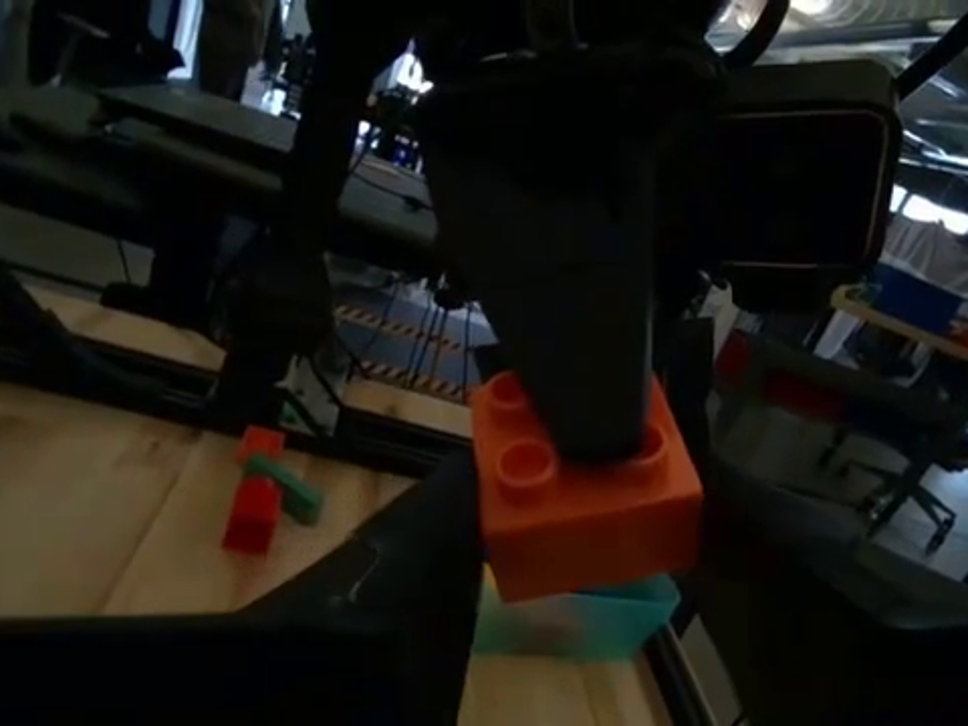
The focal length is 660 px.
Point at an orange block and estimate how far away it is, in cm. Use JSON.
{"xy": [587, 525], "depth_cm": 9.0}
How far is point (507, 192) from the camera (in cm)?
12.3
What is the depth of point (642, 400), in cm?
9.3
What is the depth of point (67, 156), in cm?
87.2
